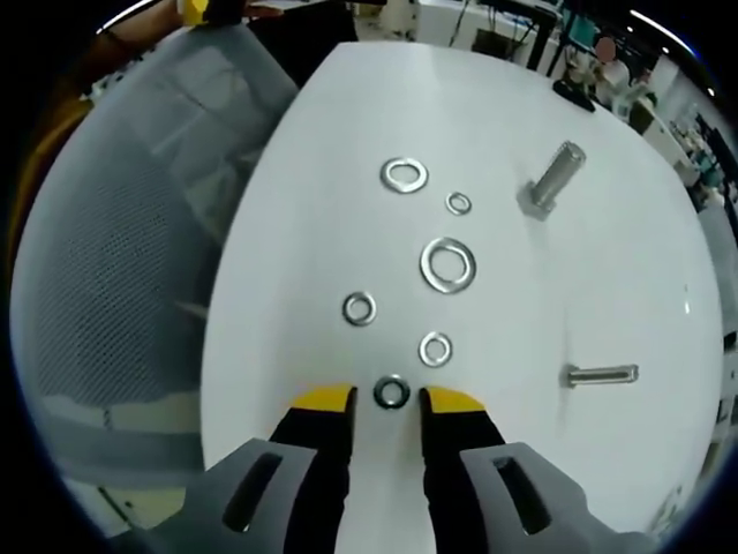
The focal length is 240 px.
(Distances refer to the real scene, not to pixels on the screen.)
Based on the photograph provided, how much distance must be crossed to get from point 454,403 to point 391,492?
2.99 inches

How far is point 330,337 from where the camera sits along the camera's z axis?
0.430ft

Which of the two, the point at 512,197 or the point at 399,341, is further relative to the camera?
the point at 512,197

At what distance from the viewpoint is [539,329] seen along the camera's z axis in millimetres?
130

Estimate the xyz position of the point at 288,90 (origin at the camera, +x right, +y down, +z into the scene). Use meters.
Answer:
(-0.109, -0.234, 0.217)

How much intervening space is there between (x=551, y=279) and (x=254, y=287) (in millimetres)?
200

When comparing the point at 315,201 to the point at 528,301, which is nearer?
the point at 528,301

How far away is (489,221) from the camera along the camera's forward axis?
0.155m

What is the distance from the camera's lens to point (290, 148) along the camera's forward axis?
182 millimetres

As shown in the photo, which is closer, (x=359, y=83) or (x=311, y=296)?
(x=311, y=296)

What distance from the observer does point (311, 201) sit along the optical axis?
6.34 inches

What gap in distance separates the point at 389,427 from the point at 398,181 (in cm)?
15.8

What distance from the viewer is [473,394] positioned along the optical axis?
11.9cm

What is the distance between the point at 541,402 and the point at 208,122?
0.340 m

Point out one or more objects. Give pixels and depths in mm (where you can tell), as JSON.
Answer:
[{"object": "dark small washer", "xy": [392, 391], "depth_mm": 121}, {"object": "grey mesh chair", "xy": [103, 289]}]

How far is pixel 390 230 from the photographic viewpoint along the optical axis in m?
0.152

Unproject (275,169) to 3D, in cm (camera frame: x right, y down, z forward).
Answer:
(-8.4, -9.3, 17.4)

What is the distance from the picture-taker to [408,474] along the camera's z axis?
105 millimetres
